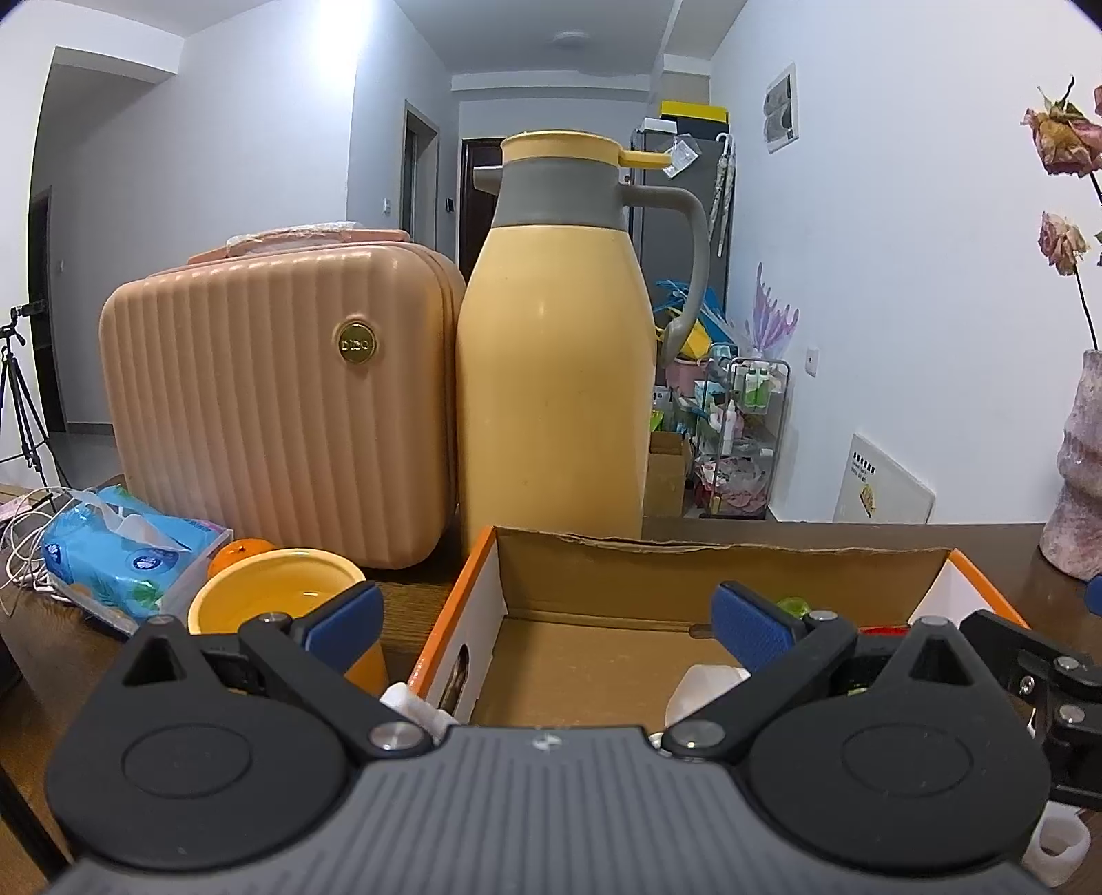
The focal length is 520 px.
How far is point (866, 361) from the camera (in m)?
1.229
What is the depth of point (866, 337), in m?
1.220
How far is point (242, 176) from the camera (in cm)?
208.9
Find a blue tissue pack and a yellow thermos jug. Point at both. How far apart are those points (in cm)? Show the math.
Blue tissue pack: at (125, 551), depth ~ 24.6 cm
Yellow thermos jug: at (558, 345), depth ~ 29.8 cm
Gap in the image plane ~ 30.9 cm
Depth gap = 29.8 - 24.6 = 5.2 cm
Straight-line distance = sqrt(gap in the image plane**2 + depth gap**2) = sqrt(30.9**2 + 5.2**2) = 31.3 cm
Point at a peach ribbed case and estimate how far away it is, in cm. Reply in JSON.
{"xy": [276, 407], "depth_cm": 30.8}
